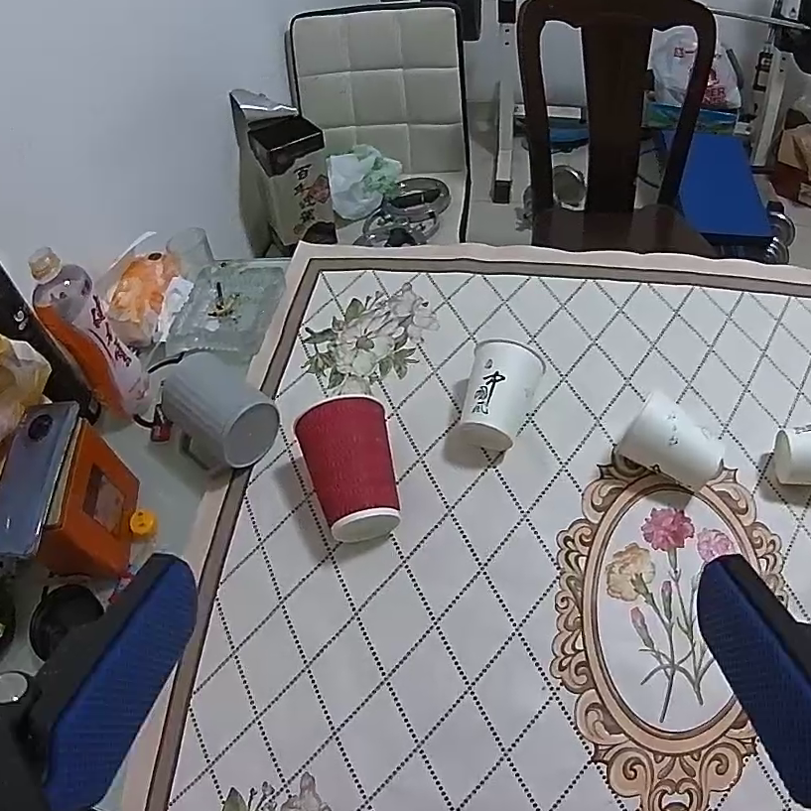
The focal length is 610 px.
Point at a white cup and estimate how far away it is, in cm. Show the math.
Position in the image: (495, 399)
Opposite edges: (483, 450), (514, 343)
Size in the image = √((514 − 483)² + (450 − 343)²) = 111 px
Physical size ≈ 10.5 cm
Depth = focal length × physical size ÷ size in the image = 610 × 10.5 ÷ 111 = 57.7 cm
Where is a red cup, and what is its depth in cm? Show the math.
Position in the image: (347, 467)
Opposite edges: (335, 397), (360, 542)
Size in the image = √((360 − 335)² + (542 − 397)²) = 147 px
Physical size ≈ 12.8 cm
Depth = focal length × physical size ÷ size in the image = 610 × 12.8 ÷ 147 = 53.1 cm
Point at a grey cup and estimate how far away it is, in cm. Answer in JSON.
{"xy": [220, 414], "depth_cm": 54.1}
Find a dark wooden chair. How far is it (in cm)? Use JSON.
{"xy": [614, 124], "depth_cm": 119.2}
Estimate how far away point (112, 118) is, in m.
0.706
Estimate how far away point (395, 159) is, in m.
1.416
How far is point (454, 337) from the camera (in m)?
0.679
